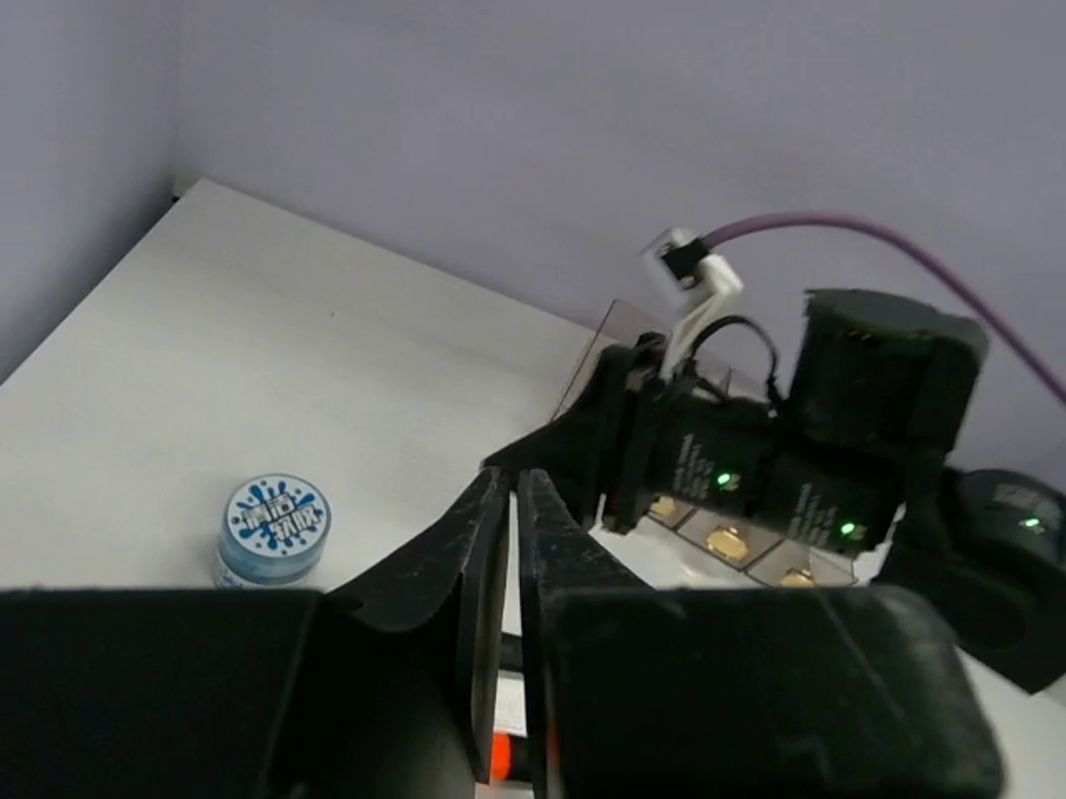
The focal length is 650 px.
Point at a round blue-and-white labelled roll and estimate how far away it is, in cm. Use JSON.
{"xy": [275, 525], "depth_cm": 39.1}
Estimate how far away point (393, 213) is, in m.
0.72
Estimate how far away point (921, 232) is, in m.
0.70
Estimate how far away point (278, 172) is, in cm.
68.9
